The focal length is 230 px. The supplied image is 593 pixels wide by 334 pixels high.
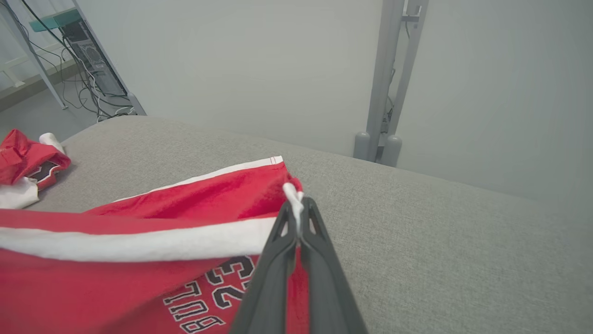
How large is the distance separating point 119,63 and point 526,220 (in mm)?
1092

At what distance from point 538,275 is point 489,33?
36.3 centimetres

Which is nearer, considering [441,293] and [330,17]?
[441,293]

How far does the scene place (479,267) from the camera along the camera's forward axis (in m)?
0.195

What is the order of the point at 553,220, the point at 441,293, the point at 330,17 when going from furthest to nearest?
the point at 330,17, the point at 553,220, the point at 441,293

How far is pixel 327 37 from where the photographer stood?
0.450m

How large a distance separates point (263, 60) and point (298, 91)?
0.351ft

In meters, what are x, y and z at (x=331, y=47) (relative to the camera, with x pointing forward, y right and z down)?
(0.459, 0.071, -0.278)

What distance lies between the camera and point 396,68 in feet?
1.445

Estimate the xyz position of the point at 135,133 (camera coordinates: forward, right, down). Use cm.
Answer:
(41.9, -30.0, -9.5)

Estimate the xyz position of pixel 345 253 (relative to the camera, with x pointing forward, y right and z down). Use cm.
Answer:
(21.1, 4.5, 6.4)

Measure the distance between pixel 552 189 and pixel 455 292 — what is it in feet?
1.543

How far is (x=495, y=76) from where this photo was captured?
1.217 feet

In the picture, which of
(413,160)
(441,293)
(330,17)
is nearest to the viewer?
(441,293)

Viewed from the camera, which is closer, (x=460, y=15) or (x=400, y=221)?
(x=400, y=221)

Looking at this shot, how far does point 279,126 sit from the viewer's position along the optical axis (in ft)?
2.176

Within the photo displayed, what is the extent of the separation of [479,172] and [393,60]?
0.311 meters

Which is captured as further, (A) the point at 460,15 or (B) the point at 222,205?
(A) the point at 460,15

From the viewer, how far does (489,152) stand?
45.5 centimetres

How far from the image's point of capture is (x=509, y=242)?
210 millimetres

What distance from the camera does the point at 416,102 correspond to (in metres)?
0.465

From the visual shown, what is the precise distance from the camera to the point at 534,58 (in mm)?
330

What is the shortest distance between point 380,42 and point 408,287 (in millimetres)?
423
